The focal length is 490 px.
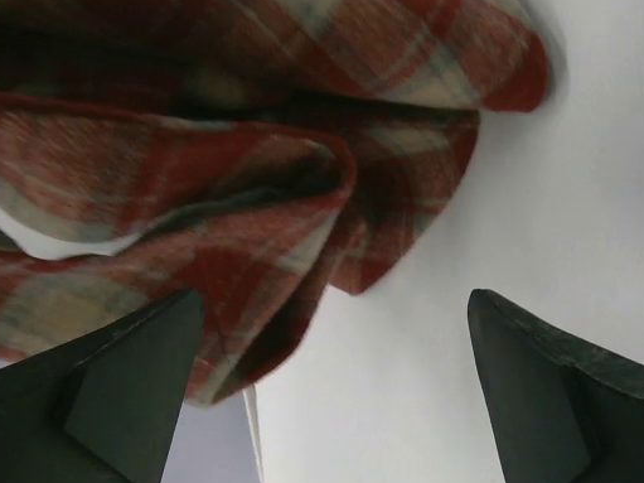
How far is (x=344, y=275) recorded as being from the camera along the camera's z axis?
1.412ft

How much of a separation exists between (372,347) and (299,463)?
213 mm

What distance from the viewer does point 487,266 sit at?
0.321m

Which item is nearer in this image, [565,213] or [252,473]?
[565,213]

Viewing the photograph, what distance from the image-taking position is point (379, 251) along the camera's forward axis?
0.396 metres

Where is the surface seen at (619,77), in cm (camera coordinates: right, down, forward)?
(15.4, -8.5, 24.4)

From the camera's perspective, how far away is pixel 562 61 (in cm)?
26.8

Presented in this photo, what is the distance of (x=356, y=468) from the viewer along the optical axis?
0.461m

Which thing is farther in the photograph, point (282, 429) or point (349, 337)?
point (282, 429)

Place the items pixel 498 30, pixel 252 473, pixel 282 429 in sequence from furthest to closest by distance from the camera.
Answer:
pixel 252 473 > pixel 282 429 > pixel 498 30

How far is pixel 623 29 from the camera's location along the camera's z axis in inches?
9.48

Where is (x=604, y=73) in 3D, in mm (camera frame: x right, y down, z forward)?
(149, -89, 250)

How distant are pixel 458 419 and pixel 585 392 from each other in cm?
30.1

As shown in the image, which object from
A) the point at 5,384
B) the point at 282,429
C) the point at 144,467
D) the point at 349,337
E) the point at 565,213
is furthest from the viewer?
the point at 282,429

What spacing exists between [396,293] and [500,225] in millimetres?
116

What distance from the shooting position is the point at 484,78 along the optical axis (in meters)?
0.236

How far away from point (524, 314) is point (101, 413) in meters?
0.091

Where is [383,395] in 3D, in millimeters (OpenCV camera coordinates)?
(53, 132, 419)

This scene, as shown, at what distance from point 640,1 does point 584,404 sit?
0.245 metres

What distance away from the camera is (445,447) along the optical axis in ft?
1.189

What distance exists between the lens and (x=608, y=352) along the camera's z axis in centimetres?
8.8

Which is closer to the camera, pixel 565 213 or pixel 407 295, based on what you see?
pixel 565 213

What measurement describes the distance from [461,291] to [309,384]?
243mm
